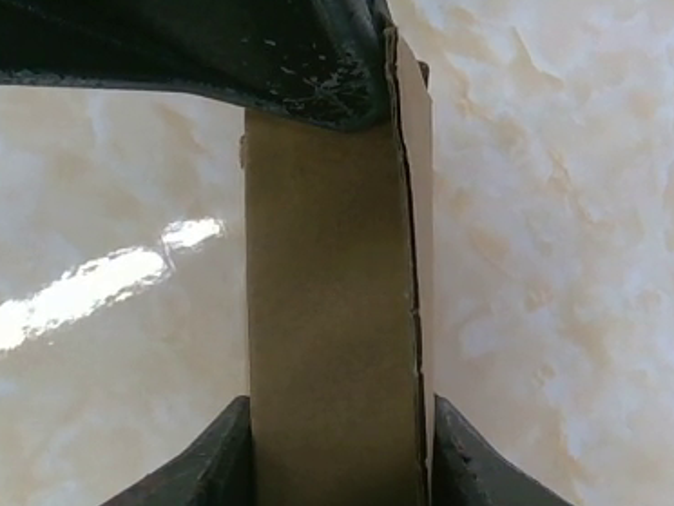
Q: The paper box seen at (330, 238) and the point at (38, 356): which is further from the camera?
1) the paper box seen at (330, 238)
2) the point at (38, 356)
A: 2
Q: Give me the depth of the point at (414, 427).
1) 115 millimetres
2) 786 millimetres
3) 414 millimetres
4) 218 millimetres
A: 1
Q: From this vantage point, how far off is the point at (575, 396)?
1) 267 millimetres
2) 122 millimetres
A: 1
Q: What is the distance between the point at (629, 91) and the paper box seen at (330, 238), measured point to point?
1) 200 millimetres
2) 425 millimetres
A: 1
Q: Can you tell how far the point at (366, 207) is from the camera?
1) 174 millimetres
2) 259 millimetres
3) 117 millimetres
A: 3
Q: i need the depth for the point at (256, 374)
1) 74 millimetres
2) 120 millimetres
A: 2
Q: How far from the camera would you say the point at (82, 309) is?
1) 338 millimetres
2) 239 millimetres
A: 2
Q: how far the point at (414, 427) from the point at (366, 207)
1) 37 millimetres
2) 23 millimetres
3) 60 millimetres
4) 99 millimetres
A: 1
